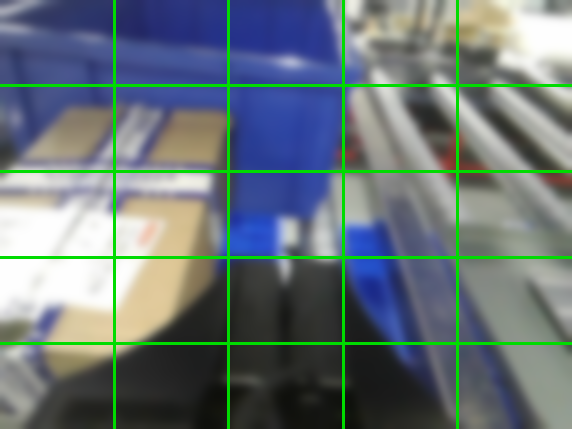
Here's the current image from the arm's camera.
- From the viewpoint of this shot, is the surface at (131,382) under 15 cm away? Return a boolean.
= true
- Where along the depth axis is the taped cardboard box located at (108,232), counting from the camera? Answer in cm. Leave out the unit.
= 27.8
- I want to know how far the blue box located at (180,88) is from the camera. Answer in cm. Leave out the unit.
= 38.9
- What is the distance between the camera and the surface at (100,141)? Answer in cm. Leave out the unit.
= 35.5
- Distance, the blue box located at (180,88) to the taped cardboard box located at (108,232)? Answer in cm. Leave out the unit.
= 16.3
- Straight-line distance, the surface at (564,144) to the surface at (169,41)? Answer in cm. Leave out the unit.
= 72.6
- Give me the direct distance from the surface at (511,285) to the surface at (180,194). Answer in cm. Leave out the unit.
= 32.2
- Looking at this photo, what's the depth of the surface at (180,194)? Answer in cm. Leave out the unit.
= 31.5
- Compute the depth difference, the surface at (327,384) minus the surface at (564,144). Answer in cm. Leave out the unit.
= -72.4
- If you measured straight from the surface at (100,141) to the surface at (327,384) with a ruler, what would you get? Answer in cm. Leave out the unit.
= 32.8
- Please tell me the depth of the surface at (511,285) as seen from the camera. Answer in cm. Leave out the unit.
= 42.1
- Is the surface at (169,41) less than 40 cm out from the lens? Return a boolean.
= false
